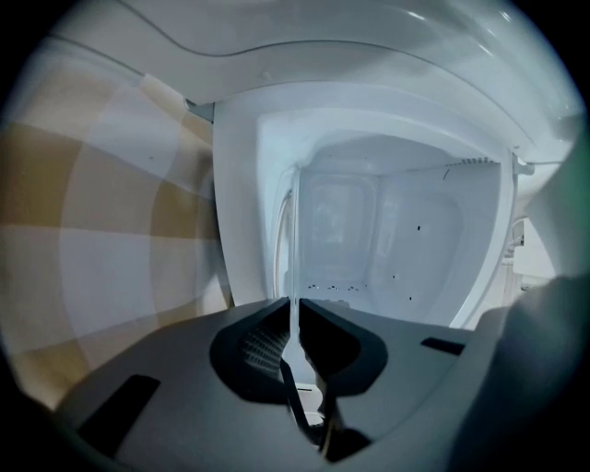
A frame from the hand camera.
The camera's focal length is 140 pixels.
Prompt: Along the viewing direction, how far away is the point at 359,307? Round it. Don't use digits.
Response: twenty-seven centimetres

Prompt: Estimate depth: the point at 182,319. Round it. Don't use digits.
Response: seven centimetres

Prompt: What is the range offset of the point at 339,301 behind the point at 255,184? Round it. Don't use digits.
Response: twenty-two centimetres

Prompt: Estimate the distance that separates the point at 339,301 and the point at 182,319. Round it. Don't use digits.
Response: thirty centimetres

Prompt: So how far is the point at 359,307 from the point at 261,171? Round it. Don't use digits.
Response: thirty-two centimetres

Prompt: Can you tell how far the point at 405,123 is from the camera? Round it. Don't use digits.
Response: five centimetres

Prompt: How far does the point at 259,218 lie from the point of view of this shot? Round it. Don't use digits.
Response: seven centimetres

